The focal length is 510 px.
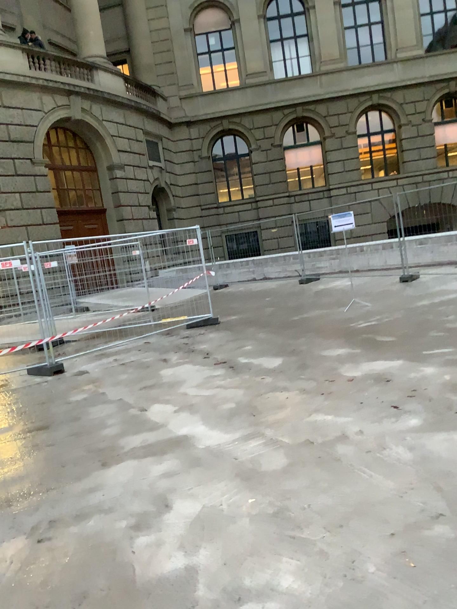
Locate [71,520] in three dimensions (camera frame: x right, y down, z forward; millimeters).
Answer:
(-896, 1282, 2902)

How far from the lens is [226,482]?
3.08 metres

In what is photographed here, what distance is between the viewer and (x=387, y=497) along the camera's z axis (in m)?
2.62

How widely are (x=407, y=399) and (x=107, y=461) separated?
7.73 feet

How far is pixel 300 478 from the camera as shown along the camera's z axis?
9.83 ft

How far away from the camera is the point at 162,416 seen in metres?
4.59

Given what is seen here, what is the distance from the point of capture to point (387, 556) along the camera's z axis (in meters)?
2.15

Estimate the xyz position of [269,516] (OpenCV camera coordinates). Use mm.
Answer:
(216, 1136, 2627)

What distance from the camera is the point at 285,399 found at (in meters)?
4.53

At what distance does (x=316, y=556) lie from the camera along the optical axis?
2.22 meters

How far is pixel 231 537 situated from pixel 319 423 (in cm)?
152

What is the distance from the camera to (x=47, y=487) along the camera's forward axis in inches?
135

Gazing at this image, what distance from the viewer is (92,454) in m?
3.89

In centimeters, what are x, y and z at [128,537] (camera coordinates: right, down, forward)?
(-51, 124, 261)
